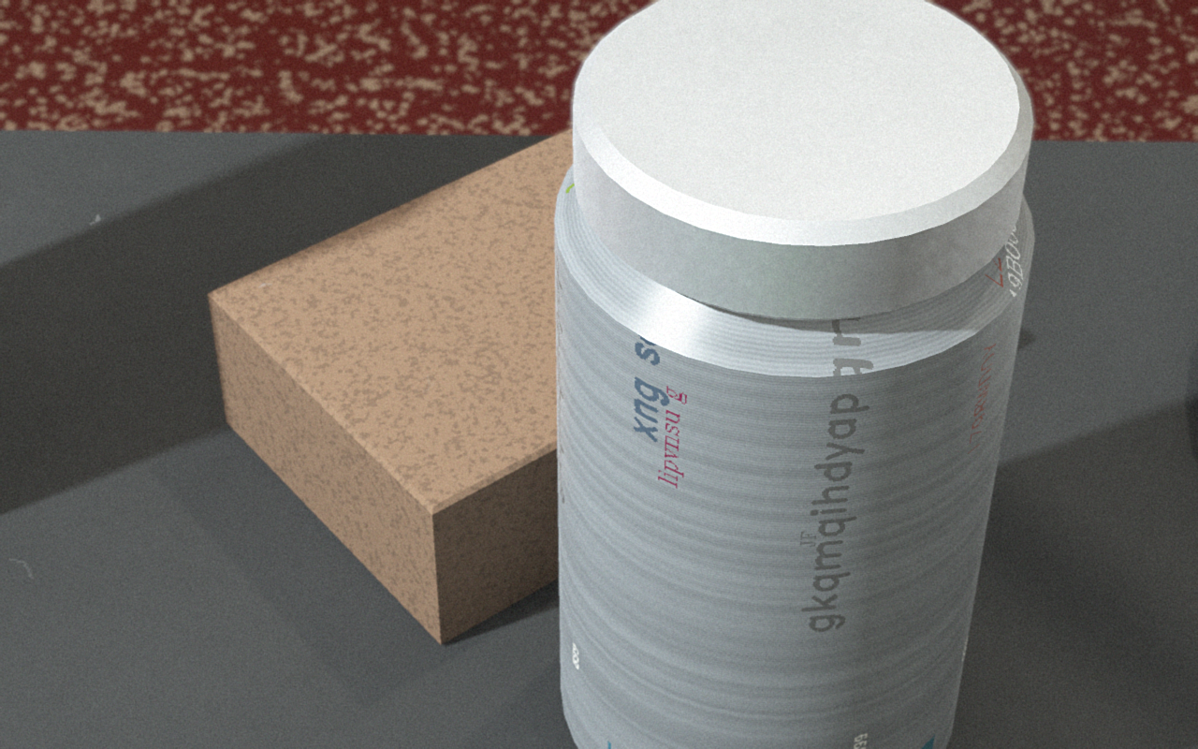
- the jar at (782, 370) distance to camera: 0.266 metres
- less depth (point (203, 17) vs point (1153, 433)): point (1153, 433)
- range to point (1161, 111): 1.957 metres
- front-most of point (647, 536), point (547, 305): point (647, 536)
- point (1166, 229) depth from viewpoint: 0.447 metres
- point (1012, 290) camera range: 0.277 metres
